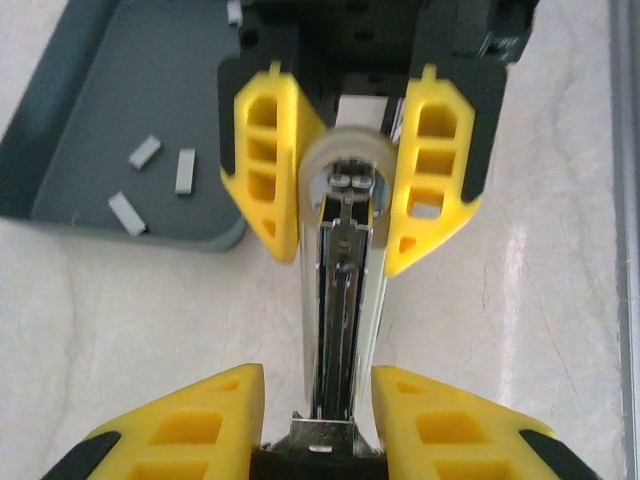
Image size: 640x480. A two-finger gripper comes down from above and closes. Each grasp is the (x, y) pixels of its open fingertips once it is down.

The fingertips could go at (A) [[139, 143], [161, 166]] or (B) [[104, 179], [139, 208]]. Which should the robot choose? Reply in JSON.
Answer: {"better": "A", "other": "misses"}

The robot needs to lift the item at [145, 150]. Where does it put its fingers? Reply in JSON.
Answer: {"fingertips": [[133, 142], [162, 169]]}

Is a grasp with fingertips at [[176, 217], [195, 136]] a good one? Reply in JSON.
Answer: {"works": true}

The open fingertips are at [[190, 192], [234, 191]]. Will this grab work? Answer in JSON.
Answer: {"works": false, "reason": "finger_hits_object"}

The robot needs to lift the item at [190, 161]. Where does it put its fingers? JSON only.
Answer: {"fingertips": [[167, 175], [210, 175]]}

